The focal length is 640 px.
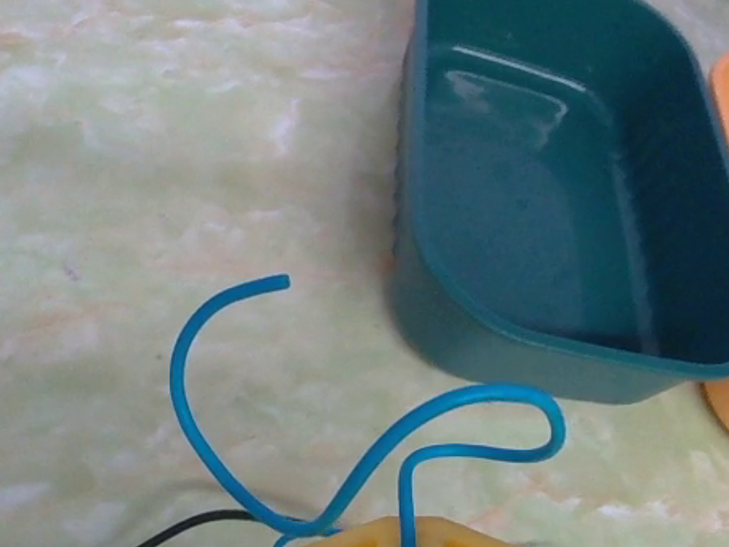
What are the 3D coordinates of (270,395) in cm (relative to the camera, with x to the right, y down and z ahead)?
(-3.7, 4.8, 24.9)

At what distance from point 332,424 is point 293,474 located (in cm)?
2.5

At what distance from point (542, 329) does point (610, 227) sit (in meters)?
0.088

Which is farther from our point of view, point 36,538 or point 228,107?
point 228,107

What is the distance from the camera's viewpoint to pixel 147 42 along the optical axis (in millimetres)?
332

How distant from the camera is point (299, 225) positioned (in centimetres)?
29.6

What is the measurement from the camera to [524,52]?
1.269 feet

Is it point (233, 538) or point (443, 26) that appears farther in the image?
point (443, 26)

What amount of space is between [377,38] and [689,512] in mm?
304

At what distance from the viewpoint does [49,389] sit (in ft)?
0.754

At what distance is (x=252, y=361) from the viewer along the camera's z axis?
0.255 meters

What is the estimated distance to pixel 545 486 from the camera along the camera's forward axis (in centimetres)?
25.9

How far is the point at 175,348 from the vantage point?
0.762ft

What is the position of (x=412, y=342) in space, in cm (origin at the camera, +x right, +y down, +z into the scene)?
(2.1, 3.0, 27.6)

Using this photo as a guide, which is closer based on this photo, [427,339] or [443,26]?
[427,339]

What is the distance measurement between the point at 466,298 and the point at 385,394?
67 mm

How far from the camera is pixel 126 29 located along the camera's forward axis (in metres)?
0.332

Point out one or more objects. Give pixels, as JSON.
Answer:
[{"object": "blue cable", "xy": [500, 394]}]
